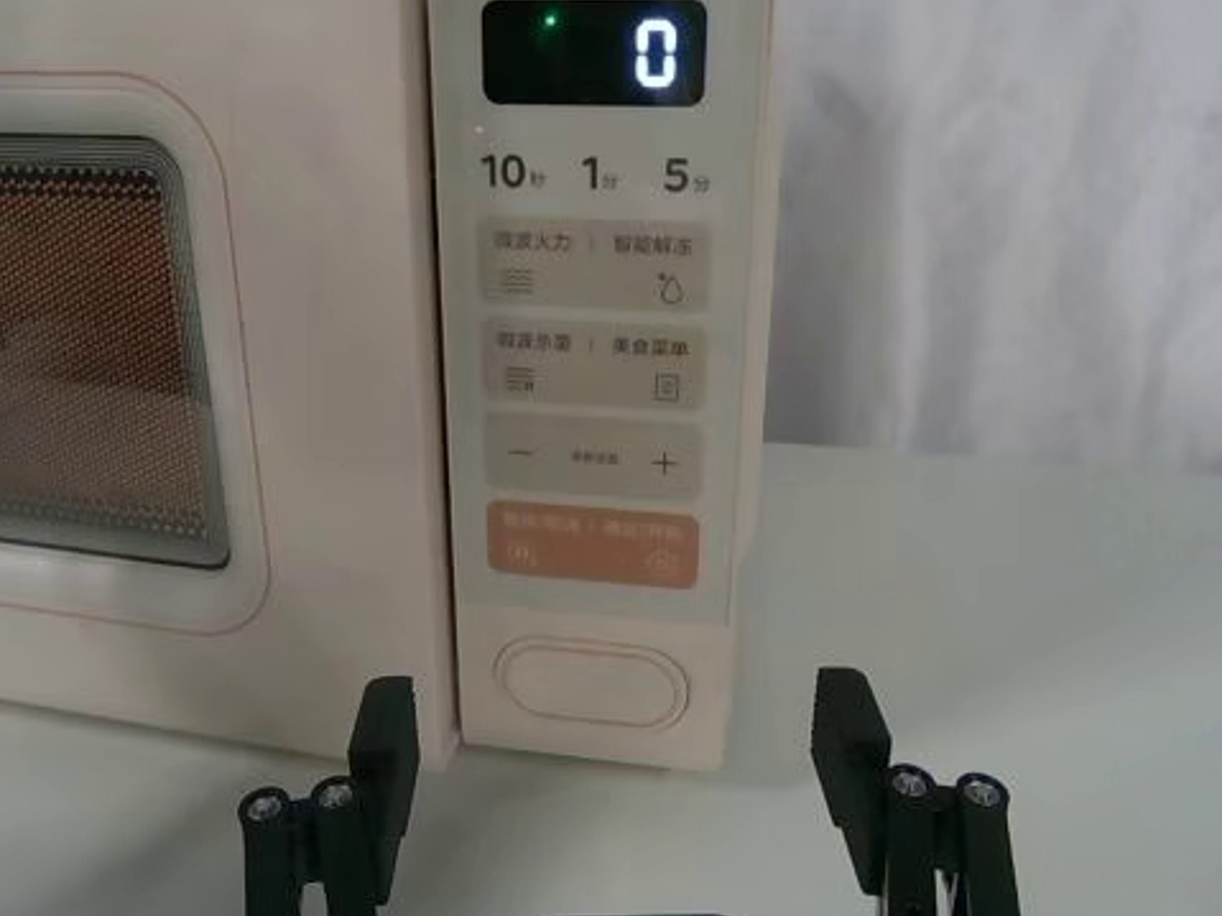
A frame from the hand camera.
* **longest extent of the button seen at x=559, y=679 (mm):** 57
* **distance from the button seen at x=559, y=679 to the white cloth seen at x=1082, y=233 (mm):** 439
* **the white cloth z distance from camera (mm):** 571
